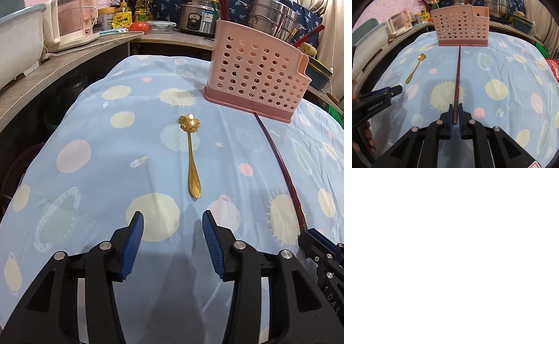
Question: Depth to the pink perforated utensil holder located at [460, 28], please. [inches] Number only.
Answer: 7.9

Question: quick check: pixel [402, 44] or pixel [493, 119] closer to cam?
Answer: pixel [493, 119]

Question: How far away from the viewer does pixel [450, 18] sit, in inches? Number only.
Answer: 7.0

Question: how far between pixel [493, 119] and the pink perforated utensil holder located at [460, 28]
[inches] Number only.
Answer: 10.1

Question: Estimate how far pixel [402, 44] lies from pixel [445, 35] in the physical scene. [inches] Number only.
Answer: 19.2

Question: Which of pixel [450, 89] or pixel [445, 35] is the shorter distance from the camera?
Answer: pixel [450, 89]

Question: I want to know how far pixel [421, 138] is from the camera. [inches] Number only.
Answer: 2.4

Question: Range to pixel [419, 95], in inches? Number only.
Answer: 5.9

